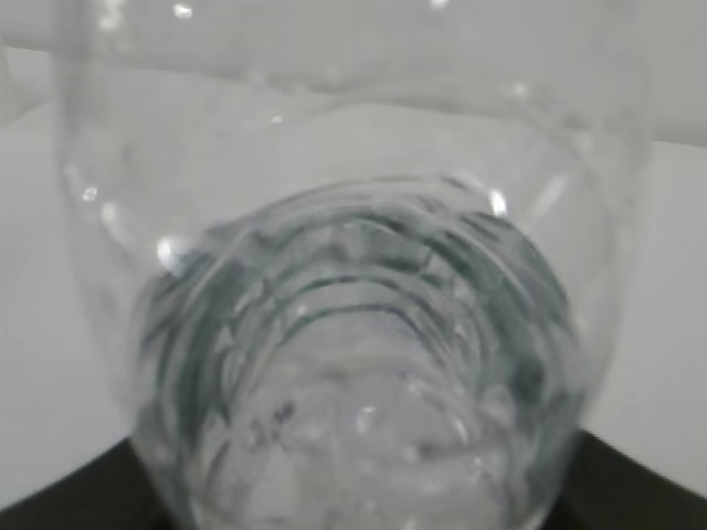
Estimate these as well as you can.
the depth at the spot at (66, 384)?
Approx. 244 mm.
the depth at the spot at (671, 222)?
Approx. 327 mm.
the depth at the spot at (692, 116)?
Approx. 406 mm.
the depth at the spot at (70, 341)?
Approx. 264 mm.
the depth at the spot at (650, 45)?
Approx. 389 mm.
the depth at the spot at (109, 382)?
Approx. 243 mm.
